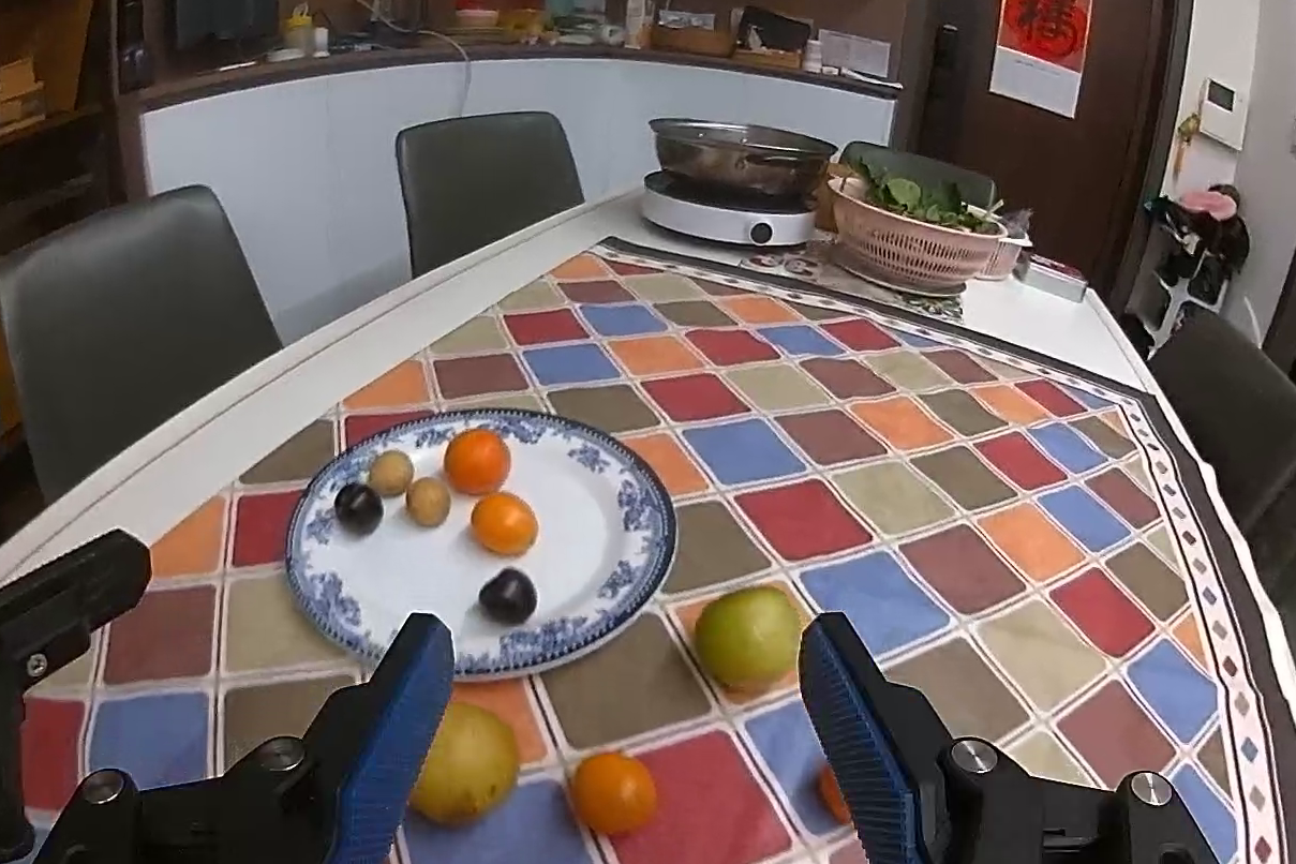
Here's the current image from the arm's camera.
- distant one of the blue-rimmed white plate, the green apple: The blue-rimmed white plate.
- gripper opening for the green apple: 4.8 cm.
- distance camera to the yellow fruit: 20.9 cm.
